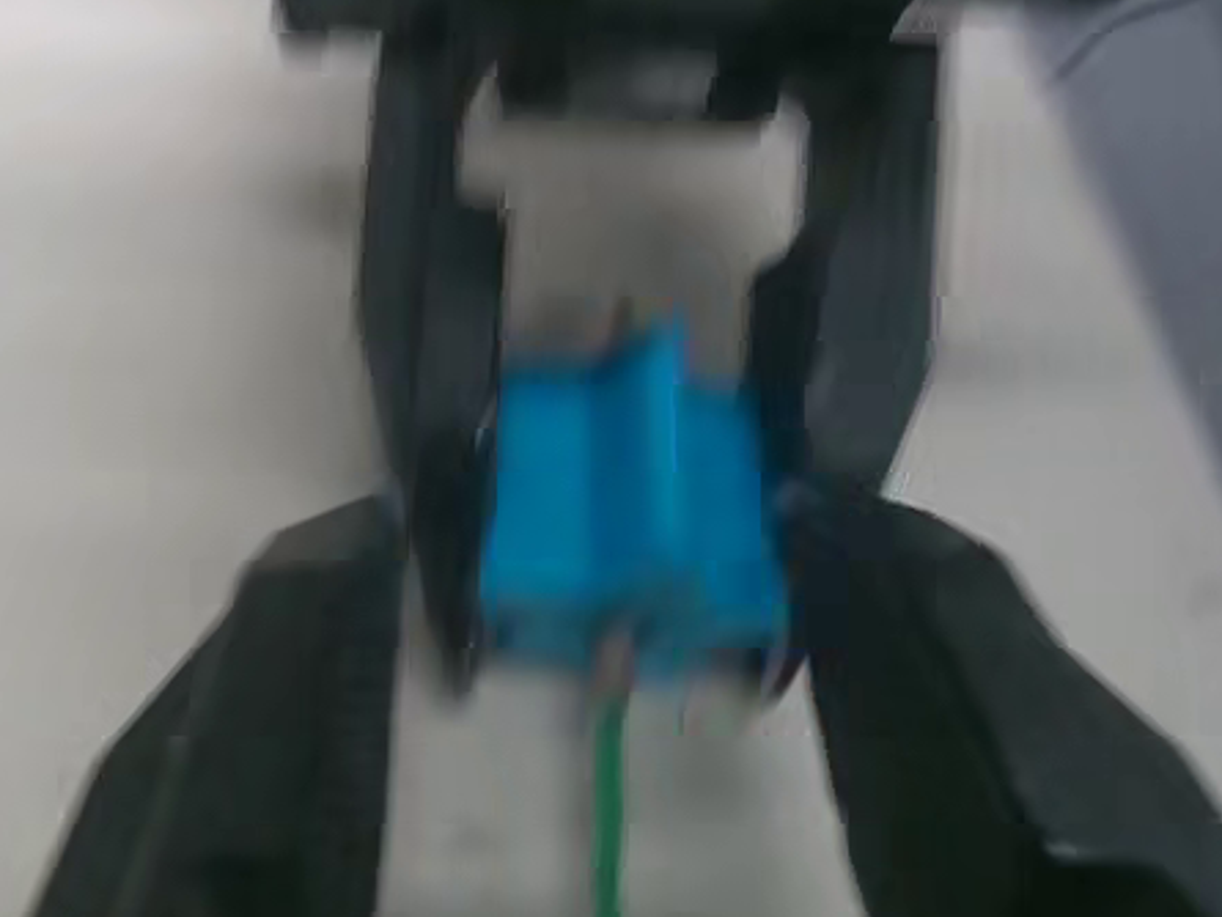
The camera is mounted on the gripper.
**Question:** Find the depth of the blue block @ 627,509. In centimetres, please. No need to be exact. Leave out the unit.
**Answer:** 11

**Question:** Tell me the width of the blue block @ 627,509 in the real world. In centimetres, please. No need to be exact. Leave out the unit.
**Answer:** 3

